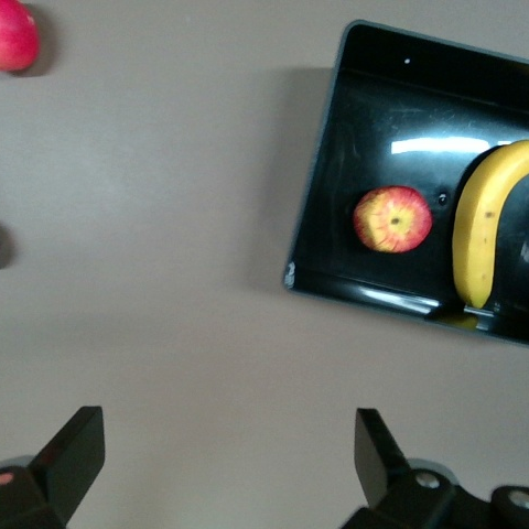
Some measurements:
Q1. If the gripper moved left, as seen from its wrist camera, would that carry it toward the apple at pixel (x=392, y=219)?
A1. no

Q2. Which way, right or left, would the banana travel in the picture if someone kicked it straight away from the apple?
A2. right

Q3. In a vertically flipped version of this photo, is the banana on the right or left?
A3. right

